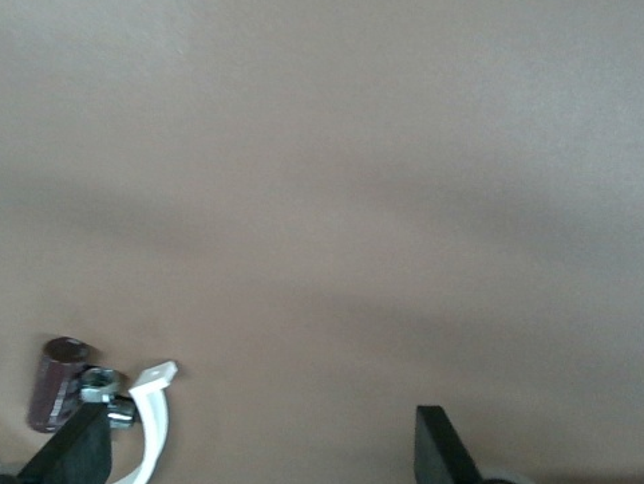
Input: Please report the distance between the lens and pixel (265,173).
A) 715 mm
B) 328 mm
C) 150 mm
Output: B)
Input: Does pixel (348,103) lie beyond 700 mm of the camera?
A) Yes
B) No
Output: B)
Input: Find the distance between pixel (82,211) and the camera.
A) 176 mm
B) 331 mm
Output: B)
